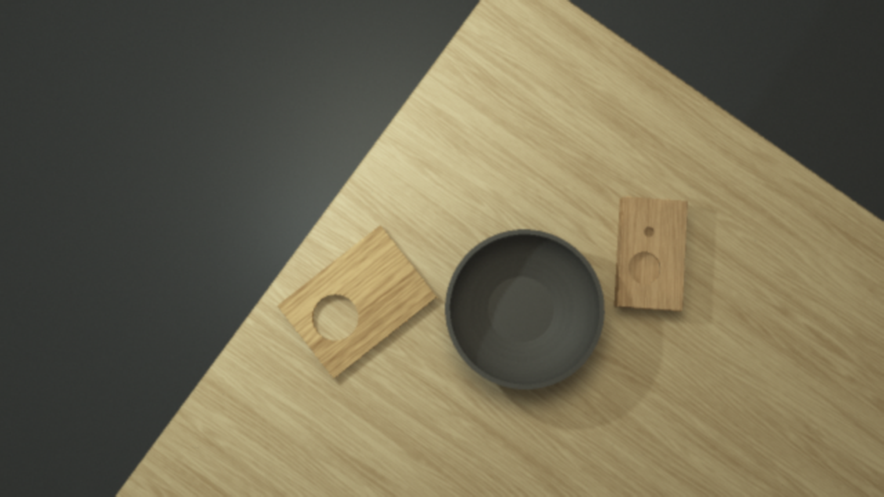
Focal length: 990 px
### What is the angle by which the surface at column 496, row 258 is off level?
38°

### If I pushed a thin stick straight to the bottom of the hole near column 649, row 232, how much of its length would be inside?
0.6 centimetres

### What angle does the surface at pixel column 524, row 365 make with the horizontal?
36°

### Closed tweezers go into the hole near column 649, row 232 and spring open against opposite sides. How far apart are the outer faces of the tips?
1.1 centimetres

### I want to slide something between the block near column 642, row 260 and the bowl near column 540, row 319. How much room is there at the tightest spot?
2.3 centimetres

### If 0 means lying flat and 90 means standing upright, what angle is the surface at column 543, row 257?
37°

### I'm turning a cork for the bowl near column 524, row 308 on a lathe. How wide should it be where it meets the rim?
14.9 centimetres

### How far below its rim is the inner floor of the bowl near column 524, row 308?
4.1 centimetres

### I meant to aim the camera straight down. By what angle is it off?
5°

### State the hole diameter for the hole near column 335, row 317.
4.7 centimetres

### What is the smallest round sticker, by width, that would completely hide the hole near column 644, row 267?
3.3 centimetres

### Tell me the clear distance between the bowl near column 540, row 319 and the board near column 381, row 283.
2.2 centimetres

